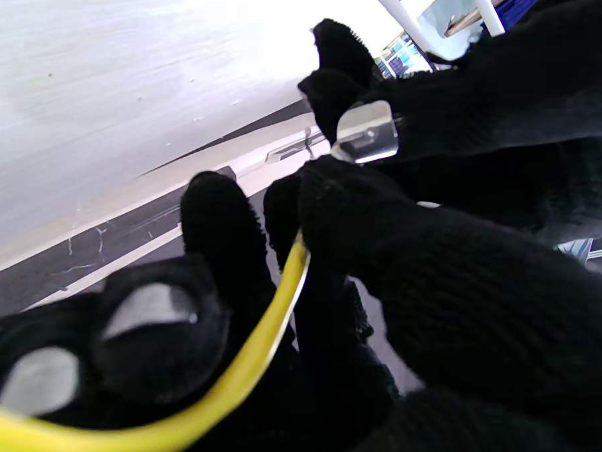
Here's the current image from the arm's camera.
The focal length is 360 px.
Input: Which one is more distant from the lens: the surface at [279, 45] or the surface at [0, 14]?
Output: the surface at [279, 45]
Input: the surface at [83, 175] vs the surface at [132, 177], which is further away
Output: the surface at [132, 177]
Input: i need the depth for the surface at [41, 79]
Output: approximately 19 cm
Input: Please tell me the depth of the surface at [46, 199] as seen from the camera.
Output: approximately 34 cm
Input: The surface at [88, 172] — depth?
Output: approximately 35 cm
